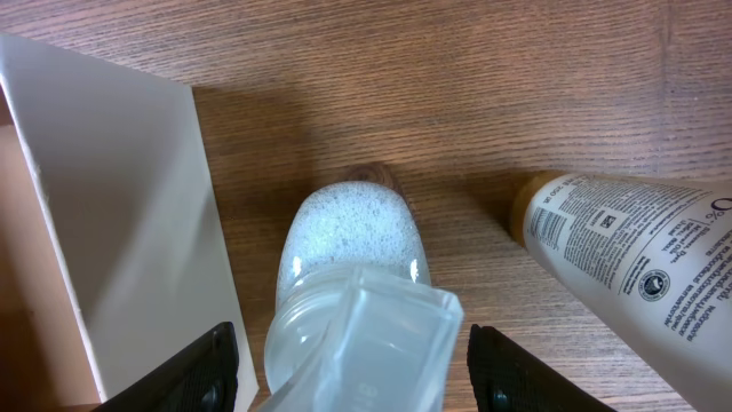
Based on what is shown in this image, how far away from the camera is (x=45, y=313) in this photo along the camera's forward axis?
0.229 m

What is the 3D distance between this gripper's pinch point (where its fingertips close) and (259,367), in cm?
15.9

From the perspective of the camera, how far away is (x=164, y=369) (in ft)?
0.219

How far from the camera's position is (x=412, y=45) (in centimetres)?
19.1

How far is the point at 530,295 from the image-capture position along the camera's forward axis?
207 mm

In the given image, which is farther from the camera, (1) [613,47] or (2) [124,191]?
(1) [613,47]

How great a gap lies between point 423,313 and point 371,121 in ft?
0.451

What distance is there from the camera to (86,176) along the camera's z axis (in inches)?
4.78

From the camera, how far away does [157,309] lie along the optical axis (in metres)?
0.147

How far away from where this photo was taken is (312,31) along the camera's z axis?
19.3 cm

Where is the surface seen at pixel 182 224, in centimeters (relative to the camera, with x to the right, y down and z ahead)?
(-8.4, 0.9, 17.3)

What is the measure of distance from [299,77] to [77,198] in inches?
4.66

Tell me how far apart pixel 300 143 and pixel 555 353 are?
187 mm

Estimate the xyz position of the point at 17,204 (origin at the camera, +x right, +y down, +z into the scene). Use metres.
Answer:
(-0.205, 0.000, 0.219)

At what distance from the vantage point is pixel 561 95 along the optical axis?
190 millimetres

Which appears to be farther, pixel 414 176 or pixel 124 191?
pixel 414 176

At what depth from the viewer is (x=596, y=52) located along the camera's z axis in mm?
185

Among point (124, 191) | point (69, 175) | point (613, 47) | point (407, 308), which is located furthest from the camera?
point (613, 47)

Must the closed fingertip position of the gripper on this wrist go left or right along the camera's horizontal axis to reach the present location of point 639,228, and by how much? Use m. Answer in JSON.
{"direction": "right", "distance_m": 0.080}

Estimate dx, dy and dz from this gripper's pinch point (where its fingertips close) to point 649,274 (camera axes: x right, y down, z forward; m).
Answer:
(0.075, -0.017, 0.001)

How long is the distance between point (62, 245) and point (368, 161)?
0.135 meters

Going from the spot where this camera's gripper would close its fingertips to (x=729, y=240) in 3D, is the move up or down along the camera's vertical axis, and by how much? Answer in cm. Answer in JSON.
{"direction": "up", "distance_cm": 2.7}

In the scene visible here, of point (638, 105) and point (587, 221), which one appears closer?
point (587, 221)

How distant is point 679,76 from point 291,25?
199 mm

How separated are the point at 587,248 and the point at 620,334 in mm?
27

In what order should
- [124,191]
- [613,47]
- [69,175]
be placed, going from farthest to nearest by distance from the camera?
[613,47] > [124,191] > [69,175]

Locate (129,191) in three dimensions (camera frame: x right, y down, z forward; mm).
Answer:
(-89, -5, 141)
